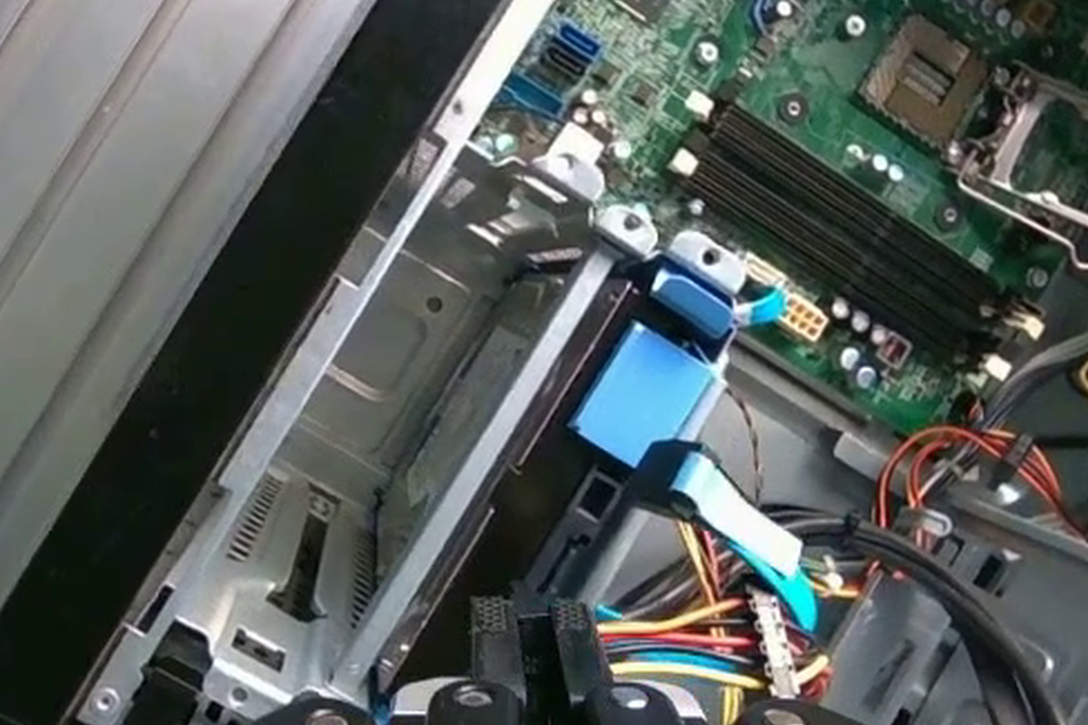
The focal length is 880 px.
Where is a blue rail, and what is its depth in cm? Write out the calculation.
Location: (649, 393)
Opposite edges: (614, 458), (680, 349)
Size in pixels = √((680 - 614)² + (458 - 349)²) = 127 px
Actual size ≈ 2.6 cm
Distance = focal length · actual size / size in pixels = 880 · 2.6 / 127 = 18.0 cm
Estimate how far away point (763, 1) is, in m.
0.312
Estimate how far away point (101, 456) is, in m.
0.154
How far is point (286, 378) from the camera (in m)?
0.163
